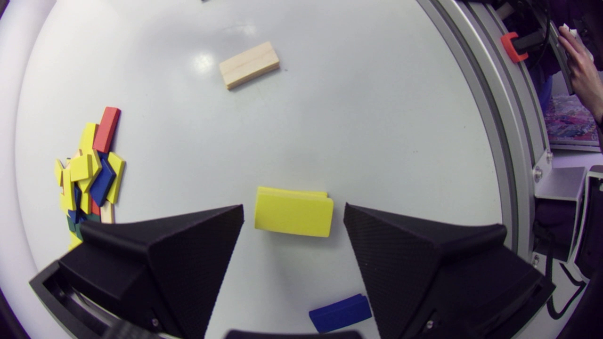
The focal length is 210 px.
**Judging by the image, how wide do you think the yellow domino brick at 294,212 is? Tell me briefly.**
Width-wise, the yellow domino brick at 294,212 comes in at 2.4cm.

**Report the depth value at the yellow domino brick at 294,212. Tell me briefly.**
The z-distance from the camera to the yellow domino brick at 294,212 is 11.9cm.

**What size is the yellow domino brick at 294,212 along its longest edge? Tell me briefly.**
End to end, the yellow domino brick at 294,212 spans about 4.4cm.

